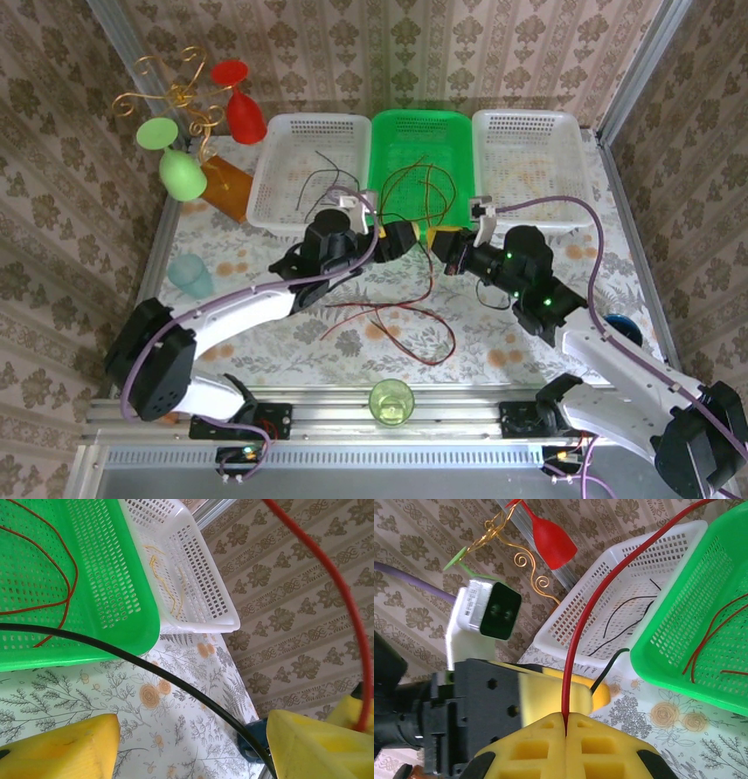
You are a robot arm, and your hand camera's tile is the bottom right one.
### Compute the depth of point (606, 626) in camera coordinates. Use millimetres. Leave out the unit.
524

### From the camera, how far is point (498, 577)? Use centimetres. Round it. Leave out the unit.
76

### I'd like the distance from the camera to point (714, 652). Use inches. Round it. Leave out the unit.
13

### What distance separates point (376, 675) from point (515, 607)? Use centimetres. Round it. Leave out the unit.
11

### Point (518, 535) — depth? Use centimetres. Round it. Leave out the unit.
79

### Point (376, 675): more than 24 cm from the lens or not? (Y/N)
N

